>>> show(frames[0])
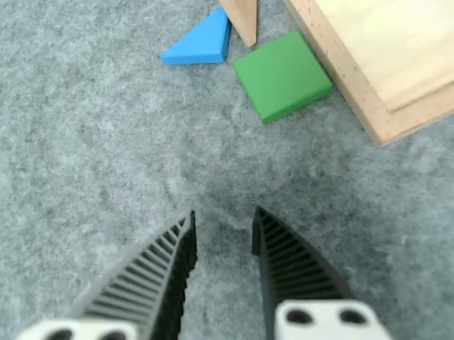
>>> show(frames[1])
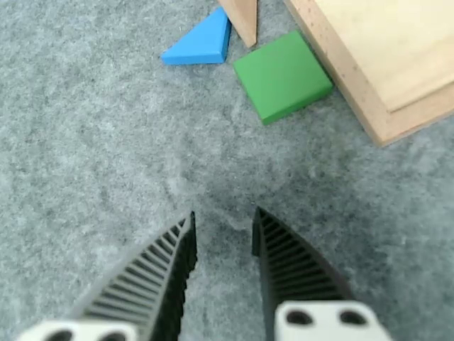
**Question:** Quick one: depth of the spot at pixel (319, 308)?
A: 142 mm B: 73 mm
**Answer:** B: 73 mm

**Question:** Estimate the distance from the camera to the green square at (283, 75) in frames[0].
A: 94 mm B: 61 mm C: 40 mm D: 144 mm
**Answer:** D: 144 mm

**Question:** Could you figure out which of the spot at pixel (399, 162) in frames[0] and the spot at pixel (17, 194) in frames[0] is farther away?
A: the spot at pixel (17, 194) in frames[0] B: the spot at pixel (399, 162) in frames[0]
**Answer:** A: the spot at pixel (17, 194) in frames[0]

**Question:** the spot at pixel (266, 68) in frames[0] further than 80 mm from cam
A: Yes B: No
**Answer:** A: Yes

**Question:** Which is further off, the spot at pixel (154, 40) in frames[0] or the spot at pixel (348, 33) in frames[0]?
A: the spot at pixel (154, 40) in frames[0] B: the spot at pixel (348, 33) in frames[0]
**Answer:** A: the spot at pixel (154, 40) in frames[0]

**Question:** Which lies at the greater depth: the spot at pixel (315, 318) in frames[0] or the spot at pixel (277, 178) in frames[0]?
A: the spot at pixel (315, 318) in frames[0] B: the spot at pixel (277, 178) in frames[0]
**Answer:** B: the spot at pixel (277, 178) in frames[0]

